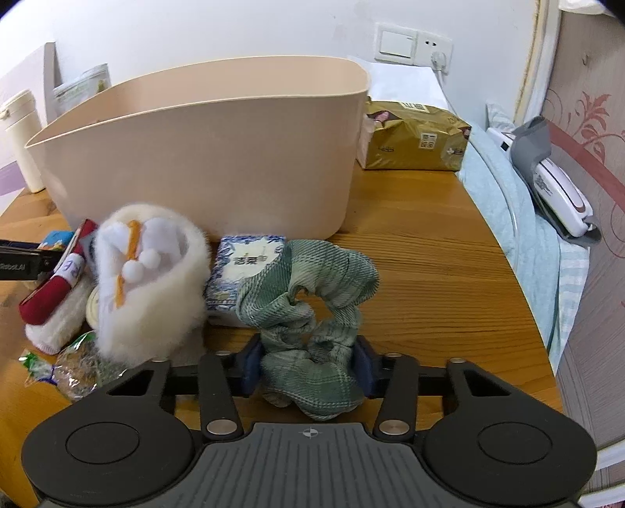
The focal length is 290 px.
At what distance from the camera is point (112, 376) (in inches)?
4.60

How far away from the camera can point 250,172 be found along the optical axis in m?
0.160

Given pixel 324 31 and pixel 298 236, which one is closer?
pixel 298 236

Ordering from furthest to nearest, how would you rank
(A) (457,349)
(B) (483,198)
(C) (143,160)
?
(B) (483,198) → (A) (457,349) → (C) (143,160)

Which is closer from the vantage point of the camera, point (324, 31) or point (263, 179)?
point (263, 179)

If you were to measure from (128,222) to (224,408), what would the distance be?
13.2 cm

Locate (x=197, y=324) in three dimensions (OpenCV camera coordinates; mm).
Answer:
(-58, 26, 142)

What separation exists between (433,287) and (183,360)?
17.2 centimetres

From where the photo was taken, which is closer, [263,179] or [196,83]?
[263,179]

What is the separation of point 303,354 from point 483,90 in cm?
73.7

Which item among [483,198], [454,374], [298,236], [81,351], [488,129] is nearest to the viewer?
[454,374]

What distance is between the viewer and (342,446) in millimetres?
52

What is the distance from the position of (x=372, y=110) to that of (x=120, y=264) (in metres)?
0.277

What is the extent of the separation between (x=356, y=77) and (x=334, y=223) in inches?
5.77

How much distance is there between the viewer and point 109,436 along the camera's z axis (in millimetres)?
45

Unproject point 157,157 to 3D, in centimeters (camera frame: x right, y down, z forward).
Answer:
(-9.1, -7.0, 14.7)

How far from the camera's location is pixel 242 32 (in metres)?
0.432

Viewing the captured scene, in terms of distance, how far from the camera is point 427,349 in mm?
169

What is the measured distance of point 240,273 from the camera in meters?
0.177

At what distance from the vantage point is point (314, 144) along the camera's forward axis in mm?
147

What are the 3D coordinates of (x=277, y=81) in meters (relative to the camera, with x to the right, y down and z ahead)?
(-0.036, -0.219, 0.275)

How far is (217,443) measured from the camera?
5.2cm

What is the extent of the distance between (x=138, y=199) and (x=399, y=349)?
201mm
